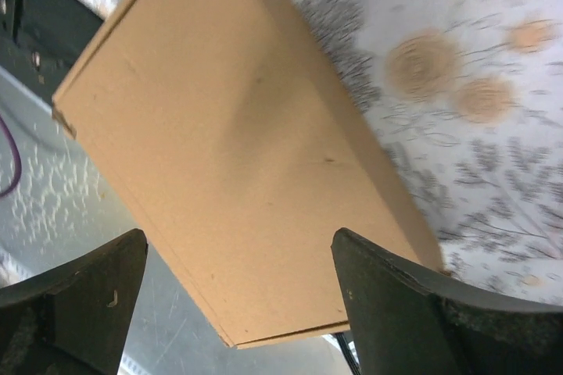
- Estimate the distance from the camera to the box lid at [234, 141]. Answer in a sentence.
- The z-distance from the camera to the box lid at [234, 141] is 21.5 centimetres.
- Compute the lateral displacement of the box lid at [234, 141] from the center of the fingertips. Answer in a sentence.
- In the left-right direction, the box lid at [234, 141] is displaced from the claw by 0.3 centimetres left.
